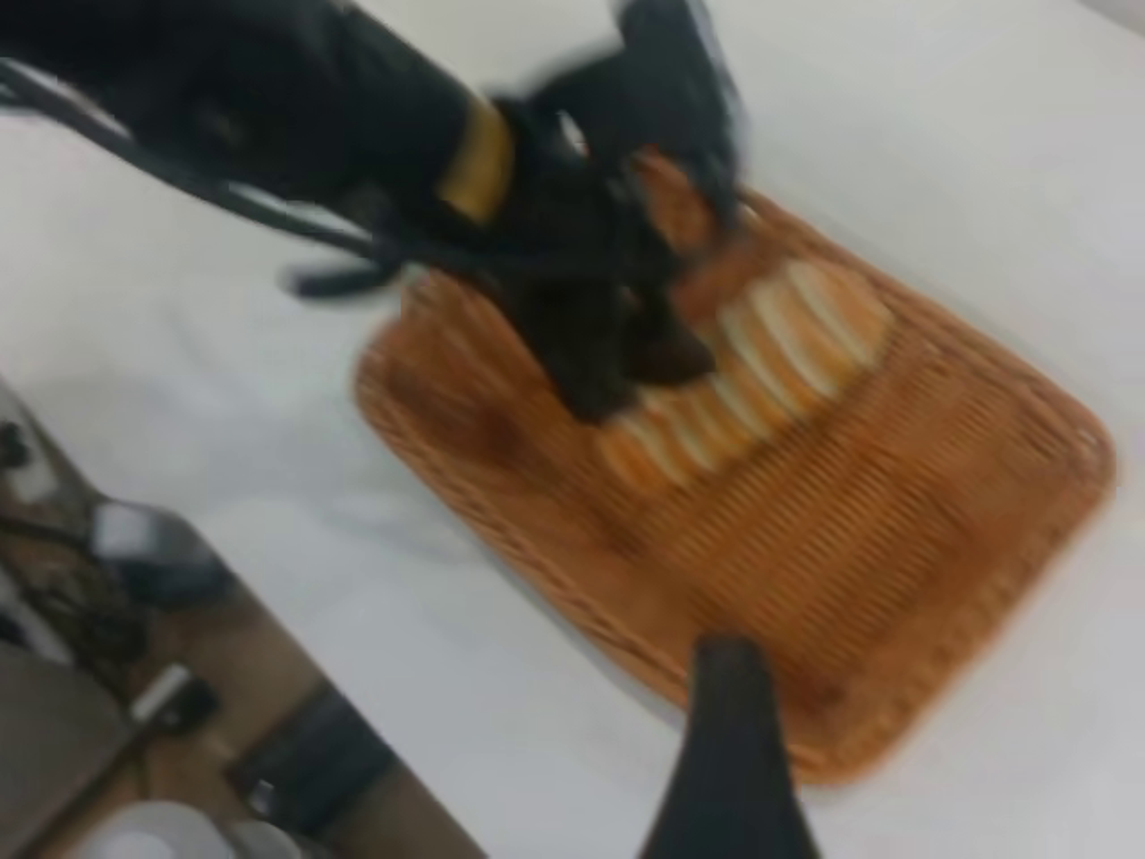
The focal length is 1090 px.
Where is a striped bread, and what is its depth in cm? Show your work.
Pixel: (805, 330)
Endpoints: (627, 484), (865, 281)
Span in pixels = √((865 - 627)² + (484 - 281)²) = 313 px
Physical span ≈ 14.4 cm
Depth = focal length · physical span / span in pixels = 1090 · 14.4 / 313 = 50.1 cm
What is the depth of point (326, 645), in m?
0.541
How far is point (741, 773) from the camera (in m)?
0.095
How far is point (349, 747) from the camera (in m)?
1.230
